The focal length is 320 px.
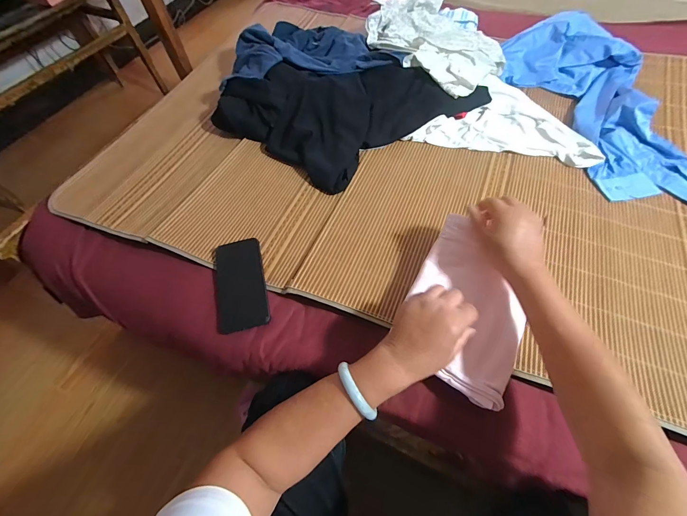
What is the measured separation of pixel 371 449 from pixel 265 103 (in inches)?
32.01

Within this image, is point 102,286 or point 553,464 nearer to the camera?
point 553,464

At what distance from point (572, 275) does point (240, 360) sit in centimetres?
59.0

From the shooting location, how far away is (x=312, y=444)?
36.7 centimetres

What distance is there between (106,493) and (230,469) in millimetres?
821

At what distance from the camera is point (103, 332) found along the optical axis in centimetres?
100.5

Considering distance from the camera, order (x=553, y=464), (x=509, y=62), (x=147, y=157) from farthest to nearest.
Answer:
(x=509, y=62) → (x=147, y=157) → (x=553, y=464)

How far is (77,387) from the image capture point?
0.951 m

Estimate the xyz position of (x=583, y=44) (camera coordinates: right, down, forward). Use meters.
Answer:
(0.631, -0.560, 0.829)

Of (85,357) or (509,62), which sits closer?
(509,62)

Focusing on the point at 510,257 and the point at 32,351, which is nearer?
the point at 510,257

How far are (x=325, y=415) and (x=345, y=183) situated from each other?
445 mm

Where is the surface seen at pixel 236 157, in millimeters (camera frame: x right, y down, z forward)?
(-246, -233, 730)

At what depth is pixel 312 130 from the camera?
736 mm

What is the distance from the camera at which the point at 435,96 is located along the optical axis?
73.4cm

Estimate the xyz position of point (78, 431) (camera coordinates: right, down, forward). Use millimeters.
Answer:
(-736, 480, 877)

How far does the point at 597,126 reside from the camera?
71.0 centimetres

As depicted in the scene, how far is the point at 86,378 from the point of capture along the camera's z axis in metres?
0.960

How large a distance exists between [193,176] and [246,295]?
33.2 centimetres

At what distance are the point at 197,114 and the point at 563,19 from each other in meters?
1.040

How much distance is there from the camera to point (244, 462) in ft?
1.152

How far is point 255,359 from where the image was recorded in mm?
502

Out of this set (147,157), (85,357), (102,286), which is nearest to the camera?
(102,286)
